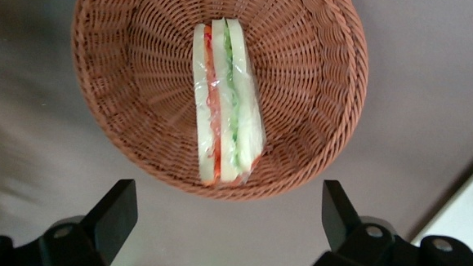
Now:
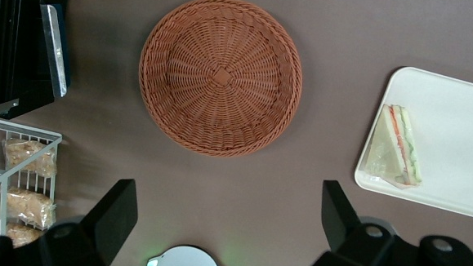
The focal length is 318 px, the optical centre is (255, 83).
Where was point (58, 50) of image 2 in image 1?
out of view
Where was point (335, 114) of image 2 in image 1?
[402, 157]
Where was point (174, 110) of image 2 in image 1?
[135, 107]
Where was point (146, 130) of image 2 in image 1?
[96, 124]
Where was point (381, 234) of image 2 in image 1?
on the gripper
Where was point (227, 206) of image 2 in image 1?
[207, 246]
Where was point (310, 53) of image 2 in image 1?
[385, 50]
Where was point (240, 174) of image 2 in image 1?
[231, 210]
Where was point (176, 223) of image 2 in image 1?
[135, 250]
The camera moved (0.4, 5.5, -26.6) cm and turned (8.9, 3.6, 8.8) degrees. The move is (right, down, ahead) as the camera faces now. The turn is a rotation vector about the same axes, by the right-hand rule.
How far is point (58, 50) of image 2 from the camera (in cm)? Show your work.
In image 1: out of view, so can't triangulate
Depth ~ 51.7 cm
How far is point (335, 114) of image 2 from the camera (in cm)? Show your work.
In image 1: (402, 157)
Lens distortion: small
With the camera's turn undone = (402, 157) rotated by (-8.9, -3.6, -8.8) degrees = (398, 186)
Disparity in y = 186 - 114 = 72 px
Pixels from centre = 186 - 83 = 103 px
Depth = (focal length * move down - pixels from centre * move ahead) / disparity = (318 * 5.5 - 103 * (-26.6)) / 72 = (1749 - (-2739.8)) / 72 = 4488.8 / 72 = 62.3 cm
